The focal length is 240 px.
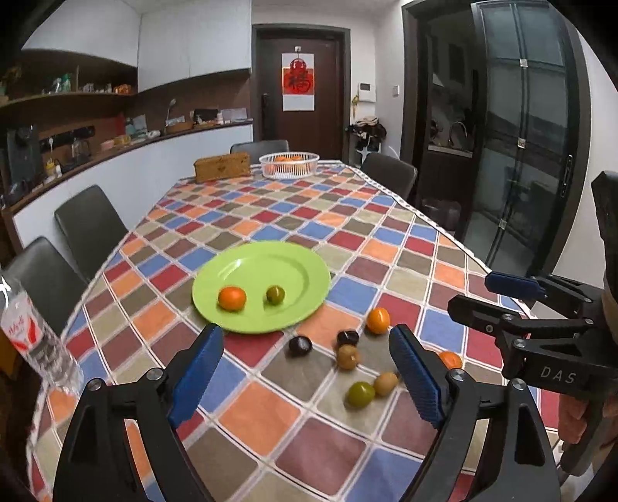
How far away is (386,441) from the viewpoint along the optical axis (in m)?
0.18

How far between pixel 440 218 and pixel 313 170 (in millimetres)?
1694

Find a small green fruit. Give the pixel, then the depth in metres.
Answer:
(275, 294), 0.328 metres

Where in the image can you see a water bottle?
[31, 344]

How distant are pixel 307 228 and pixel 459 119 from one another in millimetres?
2985

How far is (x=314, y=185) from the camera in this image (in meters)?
0.83

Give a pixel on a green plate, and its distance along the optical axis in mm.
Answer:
(294, 270), 404 mm

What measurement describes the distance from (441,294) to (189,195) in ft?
2.85

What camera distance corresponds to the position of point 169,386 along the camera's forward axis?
0.07m

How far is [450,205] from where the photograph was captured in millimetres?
2096

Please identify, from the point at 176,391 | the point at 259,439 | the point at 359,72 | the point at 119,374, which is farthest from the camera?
the point at 359,72

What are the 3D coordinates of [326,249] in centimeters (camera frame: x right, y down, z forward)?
(4.0, -2.6, 46.9)

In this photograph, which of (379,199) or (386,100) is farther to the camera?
(386,100)

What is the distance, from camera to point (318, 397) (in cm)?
22.6

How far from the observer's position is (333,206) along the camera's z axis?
2.187 ft

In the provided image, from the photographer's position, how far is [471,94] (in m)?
1.79

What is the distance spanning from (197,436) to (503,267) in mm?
1571

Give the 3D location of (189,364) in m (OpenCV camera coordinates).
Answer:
(-0.046, 0.040, 0.079)

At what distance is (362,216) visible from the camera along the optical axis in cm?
60.7

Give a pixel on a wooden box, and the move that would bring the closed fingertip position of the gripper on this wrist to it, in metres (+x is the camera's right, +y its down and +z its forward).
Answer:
[222, 167], offset (-0.367, -0.452, 0.807)

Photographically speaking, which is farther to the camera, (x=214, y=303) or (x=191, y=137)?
(x=191, y=137)
